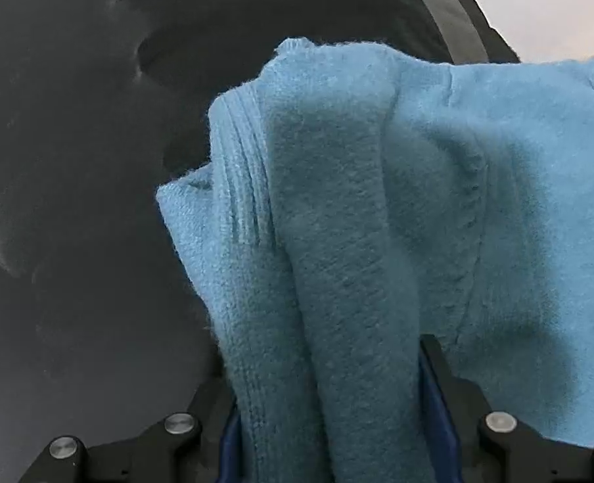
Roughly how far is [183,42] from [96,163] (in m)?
0.067

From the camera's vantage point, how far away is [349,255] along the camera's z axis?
0.318 feet

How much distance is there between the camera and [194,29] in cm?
16.0

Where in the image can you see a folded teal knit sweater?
(412, 255)

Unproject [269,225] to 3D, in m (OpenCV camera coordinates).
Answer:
(-0.007, -0.004, 0.098)

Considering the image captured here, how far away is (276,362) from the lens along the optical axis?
0.091 m

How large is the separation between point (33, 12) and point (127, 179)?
10.2 centimetres

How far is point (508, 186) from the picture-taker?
0.142 metres

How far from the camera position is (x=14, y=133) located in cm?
12.2

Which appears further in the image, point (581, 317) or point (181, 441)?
point (581, 317)

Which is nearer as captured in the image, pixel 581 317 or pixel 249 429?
pixel 249 429

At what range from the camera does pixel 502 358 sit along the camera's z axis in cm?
12.6

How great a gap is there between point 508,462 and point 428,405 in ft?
0.104

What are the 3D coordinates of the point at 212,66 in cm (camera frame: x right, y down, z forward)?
(-3.7, -7.4, 15.8)

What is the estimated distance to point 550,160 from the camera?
5.63 inches

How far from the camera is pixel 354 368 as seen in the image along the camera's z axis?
92 mm

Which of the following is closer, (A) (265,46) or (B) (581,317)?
(B) (581,317)

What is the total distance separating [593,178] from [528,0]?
2.308 feet
